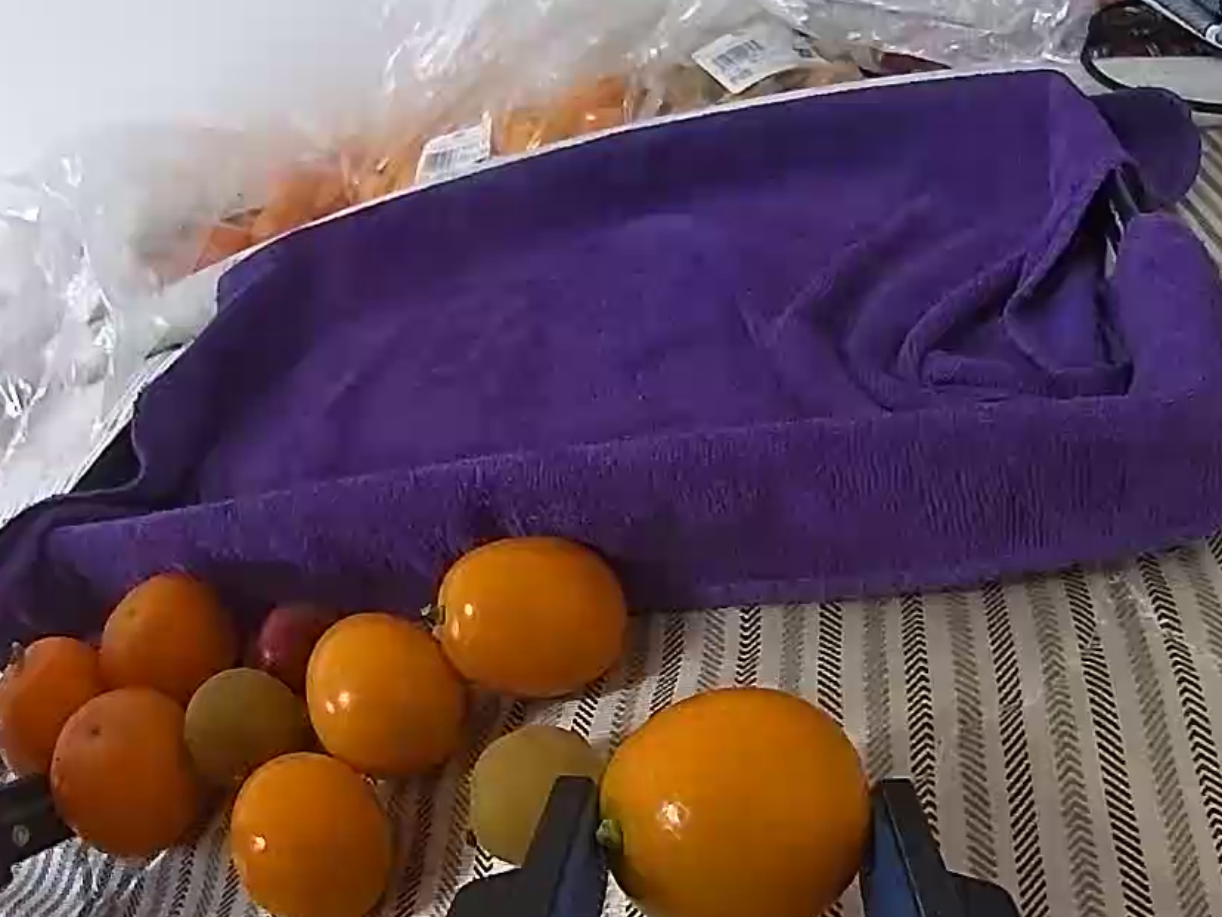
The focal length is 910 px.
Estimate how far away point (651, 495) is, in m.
0.167
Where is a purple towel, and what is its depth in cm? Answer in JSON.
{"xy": [827, 343], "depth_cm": 22.6}
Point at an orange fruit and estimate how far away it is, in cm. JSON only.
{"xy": [735, 804], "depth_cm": 10.4}
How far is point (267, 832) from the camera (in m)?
0.143
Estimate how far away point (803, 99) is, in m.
0.299
